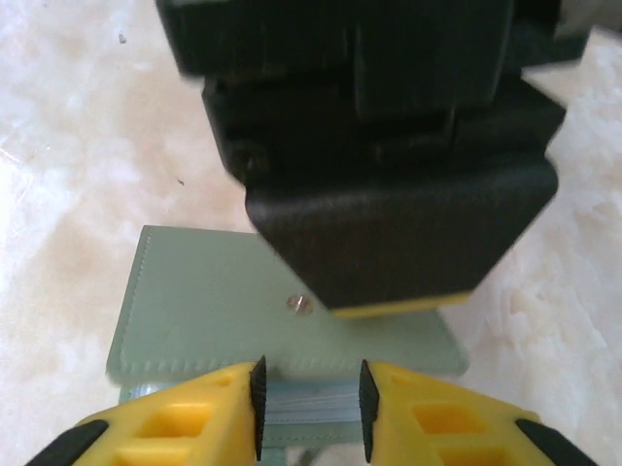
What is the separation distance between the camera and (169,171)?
16.8 centimetres

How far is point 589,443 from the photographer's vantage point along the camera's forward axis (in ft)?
0.62

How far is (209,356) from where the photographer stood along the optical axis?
0.358 ft

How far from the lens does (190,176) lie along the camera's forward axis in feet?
0.56

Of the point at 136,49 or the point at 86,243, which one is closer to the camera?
the point at 86,243

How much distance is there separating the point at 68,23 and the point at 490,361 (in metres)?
0.26

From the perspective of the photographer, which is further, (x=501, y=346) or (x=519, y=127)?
(x=501, y=346)

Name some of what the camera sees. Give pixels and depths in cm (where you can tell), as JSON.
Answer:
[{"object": "small metal stud", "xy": [298, 304]}, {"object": "card holder", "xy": [204, 301]}, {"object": "desk", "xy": [68, 146], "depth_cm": 15.9}, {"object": "credit cards", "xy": [311, 403]}]

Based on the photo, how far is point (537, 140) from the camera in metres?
0.07

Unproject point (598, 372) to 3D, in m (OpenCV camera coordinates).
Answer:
(0.154, 0.073, 0.203)

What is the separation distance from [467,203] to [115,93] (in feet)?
0.54

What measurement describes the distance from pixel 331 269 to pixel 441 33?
50 millimetres

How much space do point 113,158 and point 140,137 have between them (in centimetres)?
1.5

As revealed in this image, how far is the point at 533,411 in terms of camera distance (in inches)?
7.29

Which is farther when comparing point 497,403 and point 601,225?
point 601,225

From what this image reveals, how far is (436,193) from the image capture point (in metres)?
0.07

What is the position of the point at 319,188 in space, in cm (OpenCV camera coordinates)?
(0.2, -0.9, 7.2)

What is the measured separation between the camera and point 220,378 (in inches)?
3.18
